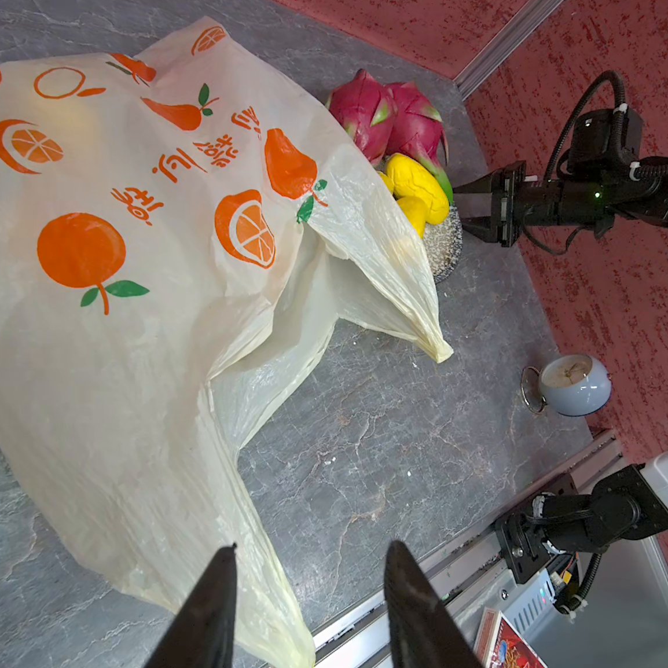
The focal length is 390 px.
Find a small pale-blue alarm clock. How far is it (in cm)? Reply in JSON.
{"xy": [573, 385], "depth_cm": 54.8}
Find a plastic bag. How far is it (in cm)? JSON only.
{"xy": [96, 268], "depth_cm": 20.4}
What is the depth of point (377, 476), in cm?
40.7
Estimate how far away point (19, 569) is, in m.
0.241
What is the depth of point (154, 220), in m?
0.225
